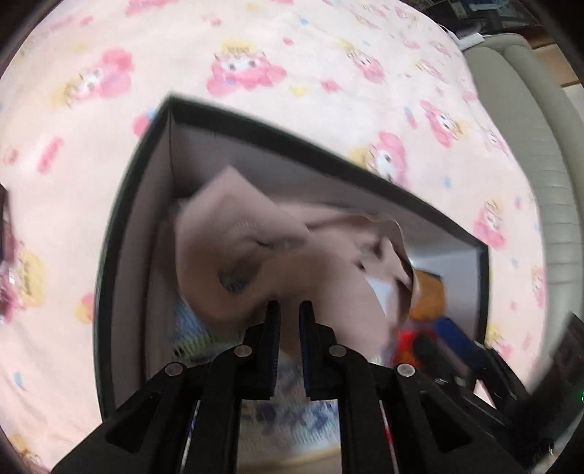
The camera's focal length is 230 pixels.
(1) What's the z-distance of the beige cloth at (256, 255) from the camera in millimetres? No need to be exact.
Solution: Approximately 124 mm.
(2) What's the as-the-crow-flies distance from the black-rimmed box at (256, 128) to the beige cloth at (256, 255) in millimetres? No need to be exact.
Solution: Approximately 67 mm.
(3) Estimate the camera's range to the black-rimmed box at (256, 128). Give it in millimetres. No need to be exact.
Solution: Approximately 88 mm.
